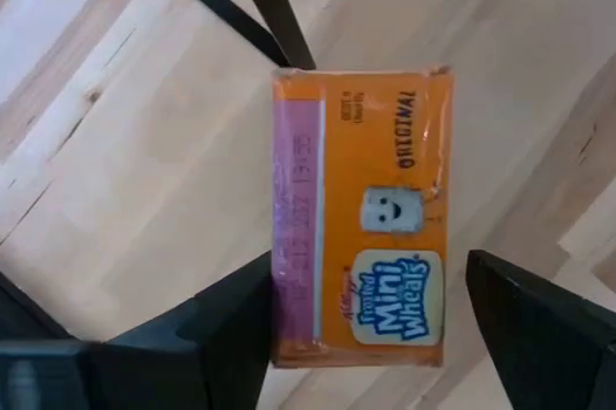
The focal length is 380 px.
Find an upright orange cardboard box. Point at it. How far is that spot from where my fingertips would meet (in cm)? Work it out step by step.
Where the fingertips would meet: pixel (381, 268), depth ≈ 11.0 cm
Upright orange cardboard box: pixel (360, 217), depth ≈ 8.4 cm
Forward = object depth − fingertip depth = 8.4 − 11.0 = -2.6 cm
Right of the fingertips ≈ -0.7 cm
Down from the fingertips ≈ -1.6 cm
Total distance = √(forward² + right² + down²) = √((-2.6)² + (-0.7)² + (-1.6)²) = 3.1 cm
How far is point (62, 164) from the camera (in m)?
0.216
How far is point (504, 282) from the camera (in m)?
0.085
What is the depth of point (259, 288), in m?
0.082
